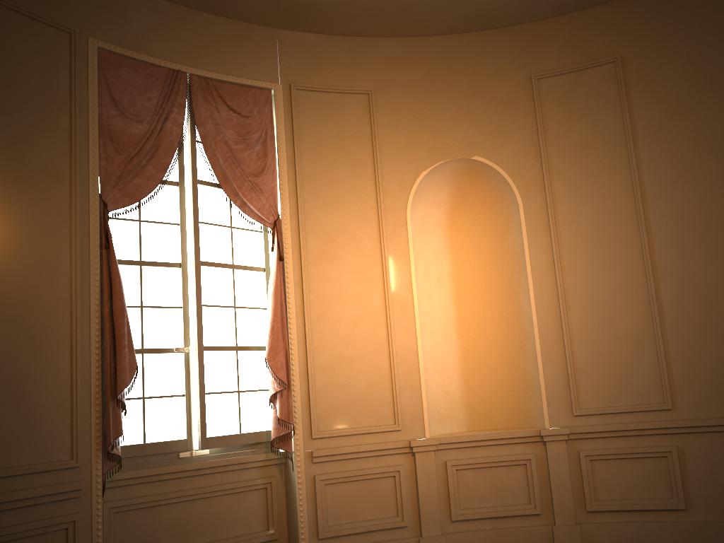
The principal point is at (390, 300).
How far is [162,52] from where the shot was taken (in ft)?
15.0

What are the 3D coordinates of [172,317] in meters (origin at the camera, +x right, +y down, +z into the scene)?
(-1.57, 0.12, 4.49)

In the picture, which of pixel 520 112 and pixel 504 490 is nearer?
pixel 504 490

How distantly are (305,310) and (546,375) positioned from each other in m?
1.94

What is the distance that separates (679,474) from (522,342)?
1504mm

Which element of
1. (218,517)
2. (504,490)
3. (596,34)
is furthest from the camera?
(596,34)

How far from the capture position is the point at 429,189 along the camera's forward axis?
5425mm

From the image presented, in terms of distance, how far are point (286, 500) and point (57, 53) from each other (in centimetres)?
346

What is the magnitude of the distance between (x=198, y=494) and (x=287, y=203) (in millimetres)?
2234

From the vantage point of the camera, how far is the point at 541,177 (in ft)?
16.8

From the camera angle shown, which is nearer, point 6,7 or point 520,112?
point 6,7

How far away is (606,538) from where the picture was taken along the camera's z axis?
463 cm

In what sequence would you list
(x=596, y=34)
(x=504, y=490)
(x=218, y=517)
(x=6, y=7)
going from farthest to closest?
1. (x=596, y=34)
2. (x=504, y=490)
3. (x=218, y=517)
4. (x=6, y=7)

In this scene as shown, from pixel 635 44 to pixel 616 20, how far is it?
0.27m

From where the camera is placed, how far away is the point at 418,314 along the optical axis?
16.8 feet

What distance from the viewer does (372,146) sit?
5183 mm

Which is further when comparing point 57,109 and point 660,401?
point 660,401

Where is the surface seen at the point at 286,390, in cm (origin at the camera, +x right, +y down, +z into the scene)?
(-76, 66, 457)

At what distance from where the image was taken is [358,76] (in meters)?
5.26

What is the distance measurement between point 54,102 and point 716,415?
16.2ft

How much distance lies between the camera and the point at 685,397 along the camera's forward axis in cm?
458

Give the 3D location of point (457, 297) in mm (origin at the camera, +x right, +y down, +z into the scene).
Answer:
(580, -28, 5500)

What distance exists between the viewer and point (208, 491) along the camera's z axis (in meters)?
4.39
